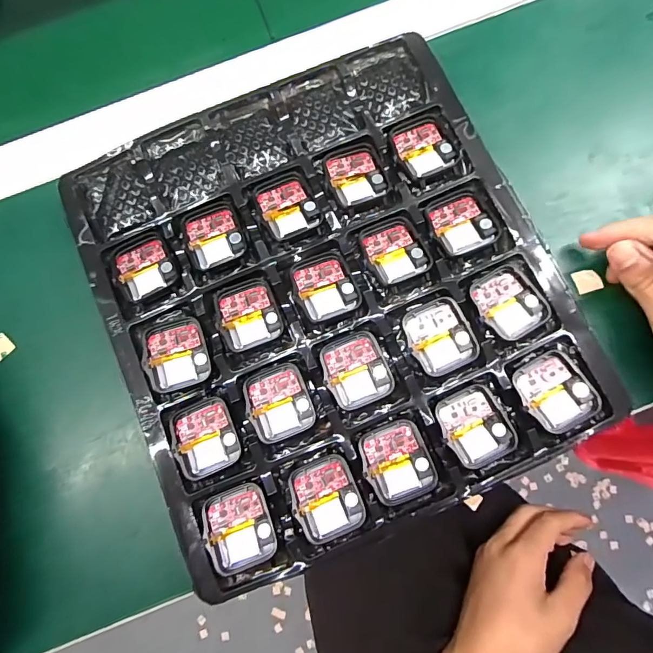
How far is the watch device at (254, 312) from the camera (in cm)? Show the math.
Edges: (236, 289), (257, 346)
True span ≈ 3.8 cm
Apparent span = √((257 - 236)² + (346 - 289)²) = 61 px
Focal length ≈ 430 px
Distance = focal length · true span / apparent span = 430 · 3.8 / 61 = 26.8 cm
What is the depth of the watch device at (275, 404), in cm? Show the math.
Edges: (264, 371), (291, 437)
True span ≈ 4.2 cm
Apparent span = √((291 - 264)² + (437 - 371)²) = 71 px
Distance = focal length · true span / apparent span = 430 · 4.2 / 71 = 25.4 cm
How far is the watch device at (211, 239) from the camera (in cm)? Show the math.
Edges: (188, 248), (239, 229)
True span ≈ 3.5 cm
Apparent span = √((239 - 188)² + (248 - 229)²) = 54 px
Distance = focal length · true span / apparent span = 430 · 3.5 / 54 = 27.9 cm
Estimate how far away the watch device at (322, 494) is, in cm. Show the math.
Edges: (310, 463), (341, 537)
True span ≈ 4.6 cm
Apparent span = √((341 - 310)² + (537 - 463)²) = 80 px
Distance = focal length · true span / apparent span = 430 · 4.6 / 80 = 24.7 cm
